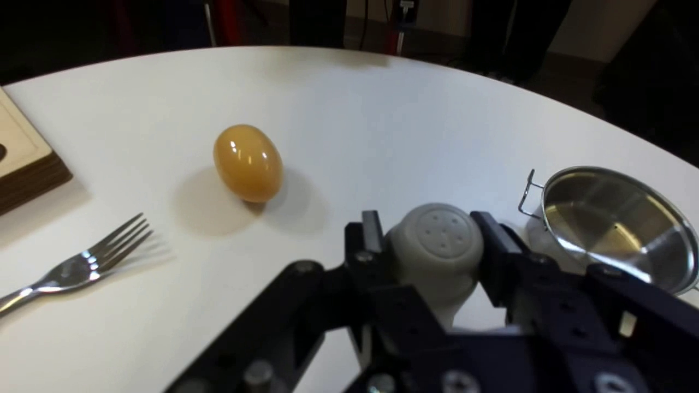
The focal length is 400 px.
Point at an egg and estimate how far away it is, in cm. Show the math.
Position in the image: (246, 154)
Edge pixels: (220, 134), (277, 191)
Size in the image = √((277 − 220)² + (191 − 134)²) = 81 px
Actual size ≈ 5.7 cm
Distance = focal length × actual size ÷ size in the image = 400 × 5.7 ÷ 81 = 28.1 cm
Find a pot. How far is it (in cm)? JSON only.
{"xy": [603, 221], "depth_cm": 30.5}
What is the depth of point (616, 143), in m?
0.370
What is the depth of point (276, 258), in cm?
26.7
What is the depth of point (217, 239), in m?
0.272
